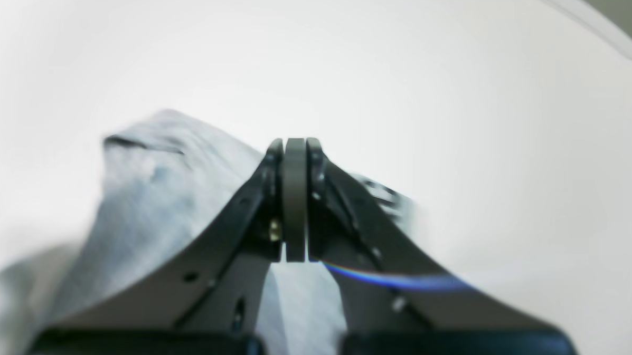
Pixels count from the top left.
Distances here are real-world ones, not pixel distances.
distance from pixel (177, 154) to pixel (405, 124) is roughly 0.200m
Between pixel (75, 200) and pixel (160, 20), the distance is 0.174m.
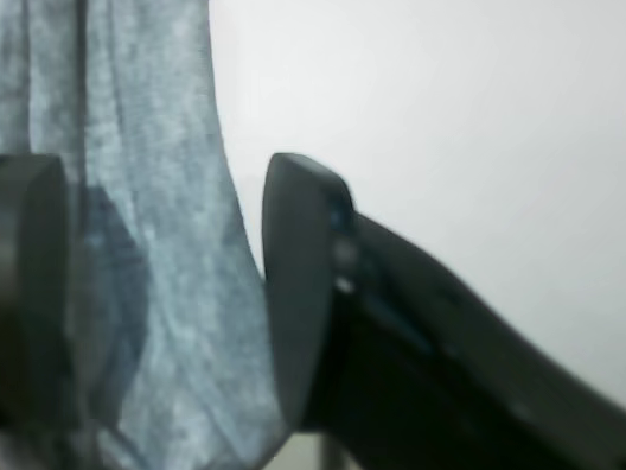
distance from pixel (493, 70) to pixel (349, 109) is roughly 0.023m
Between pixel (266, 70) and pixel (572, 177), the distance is 0.051m.
